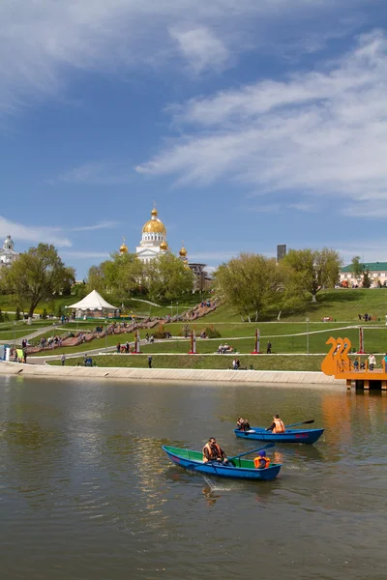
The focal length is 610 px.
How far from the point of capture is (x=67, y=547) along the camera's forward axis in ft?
53.3

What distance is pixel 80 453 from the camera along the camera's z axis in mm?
26891

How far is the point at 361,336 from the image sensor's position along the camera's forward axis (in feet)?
196

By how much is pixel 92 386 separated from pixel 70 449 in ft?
82.7

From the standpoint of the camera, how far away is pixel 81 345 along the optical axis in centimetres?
7831

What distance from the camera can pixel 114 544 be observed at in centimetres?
1644

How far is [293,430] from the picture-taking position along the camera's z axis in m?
28.6

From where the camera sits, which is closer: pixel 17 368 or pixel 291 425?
pixel 291 425

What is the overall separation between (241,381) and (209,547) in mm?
39114

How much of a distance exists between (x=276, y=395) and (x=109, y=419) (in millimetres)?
14656

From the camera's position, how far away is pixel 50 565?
15289 mm

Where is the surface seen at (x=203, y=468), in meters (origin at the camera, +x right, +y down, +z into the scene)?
(0.39, 6.78, 23.00)

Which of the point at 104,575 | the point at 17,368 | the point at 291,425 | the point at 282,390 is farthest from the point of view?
the point at 17,368

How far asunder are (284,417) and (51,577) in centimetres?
2324

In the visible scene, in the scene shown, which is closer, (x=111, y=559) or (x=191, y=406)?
(x=111, y=559)

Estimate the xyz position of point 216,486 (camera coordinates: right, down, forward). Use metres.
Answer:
(0.82, 7.14, 21.97)

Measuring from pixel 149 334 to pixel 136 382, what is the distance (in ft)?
73.1

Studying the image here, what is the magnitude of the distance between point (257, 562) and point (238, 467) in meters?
7.54

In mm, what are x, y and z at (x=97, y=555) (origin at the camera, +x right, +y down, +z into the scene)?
(-2512, 6929, 15805)

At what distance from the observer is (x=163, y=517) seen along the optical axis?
60.8 feet

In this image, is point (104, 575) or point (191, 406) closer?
point (104, 575)

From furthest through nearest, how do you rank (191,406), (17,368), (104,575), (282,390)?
(17,368) > (282,390) > (191,406) > (104,575)

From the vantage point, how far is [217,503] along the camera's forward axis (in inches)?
790
